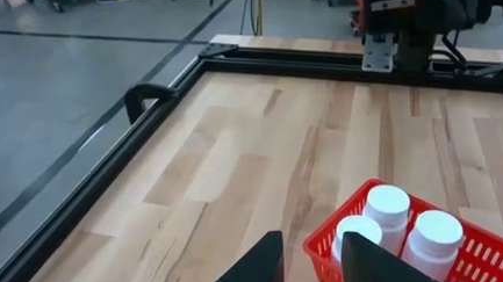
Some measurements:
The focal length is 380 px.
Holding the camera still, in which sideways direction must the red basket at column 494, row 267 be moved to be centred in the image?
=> left
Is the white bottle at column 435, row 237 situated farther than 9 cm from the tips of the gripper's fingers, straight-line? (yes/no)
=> yes
